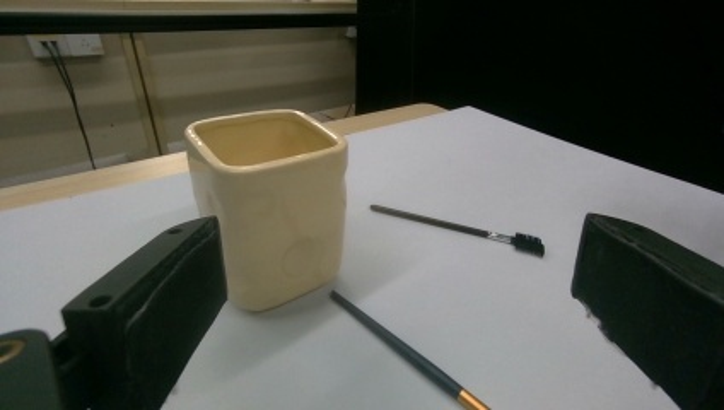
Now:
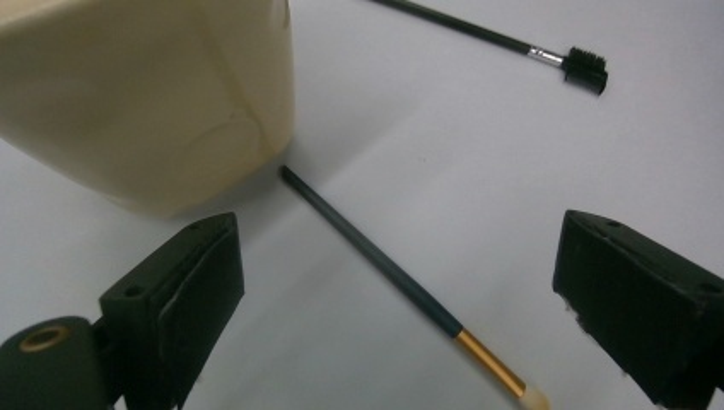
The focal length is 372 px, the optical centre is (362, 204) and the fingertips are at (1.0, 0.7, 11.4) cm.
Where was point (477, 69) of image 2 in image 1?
[456, 244]
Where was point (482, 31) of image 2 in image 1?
[457, 226]
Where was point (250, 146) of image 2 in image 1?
[308, 269]
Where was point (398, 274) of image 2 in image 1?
[412, 353]
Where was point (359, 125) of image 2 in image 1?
[382, 271]
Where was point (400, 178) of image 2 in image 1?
[411, 300]
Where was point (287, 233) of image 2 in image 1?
[332, 329]
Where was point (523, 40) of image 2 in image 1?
[483, 229]
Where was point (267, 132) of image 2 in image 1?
[322, 264]
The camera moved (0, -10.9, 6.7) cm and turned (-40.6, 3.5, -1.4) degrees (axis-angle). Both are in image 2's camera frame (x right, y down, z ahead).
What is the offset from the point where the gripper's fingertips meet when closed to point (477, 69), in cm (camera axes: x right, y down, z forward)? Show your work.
In image 1: (456, 244)
Lens distortion: small
With the camera's turn undone = (456, 244) rotated by (40.6, -3.5, 1.4) degrees = (450, -47)
Disparity in y = -47 - 69 = -116 px
Pixels from centre = -47 - 204 = -251 px
Depth = (focal length · move down - pixels from centre · move ahead) / disparity = (372 · (-10.9) - (-251) · 6.7) / (-116) = (-4054.8 - (-1681.7)) / (-116) = -2373.1 / (-116) = 20.5 cm
Right of the camera = (x - centre x) · depth / focal length = (477 - 362) · 20.5 / 372 = 6.3 cm
Down from the camera = (y - centre y) · depth / focal length = (69 - 204) · 20.5 / 372 = -7.4 cm
From the fingertips = (right, down, depth) - fingertips = (6.3, -7.4, 20.5) - (1.0, 0.7, 11.4) = (5.3, -8.1, 9.1) cm
Would closing now pinch that exact spot? no
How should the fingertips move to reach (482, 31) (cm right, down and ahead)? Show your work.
In image 1: (457, 226)
Lens distortion: small
With the camera's turn undone = (457, 226) rotated by (40.6, -3.5, 1.4) degrees = (456, -73)
Disparity in y = -73 - 31 = -104 px
Pixels from centre = -73 - 204 = -277 px
Depth = (focal length · move down - pixels from centre · move ahead) / disparity = (372 · (-10.9) - (-277) · 6.7) / (-104) = (-4054.8 - (-1855.9)) / (-104) = -2198.9 / (-104) = 21.1 cm
Right of the camera = (x - centre x) · depth / focal length = (482 - 362) · 21.1 / 372 = 6.8 cm
Down from the camera = (y - centre y) · depth / focal length = (31 - 204) · 21.1 / 372 = -9.8 cm
From the fingertips = (right, down, depth) - fingertips = (6.8, -9.8, 21.1) - (1.0, 0.7, 11.4) = (5.8, -10.5, 9.7) cm
Would closing now pinch that exact spot? no
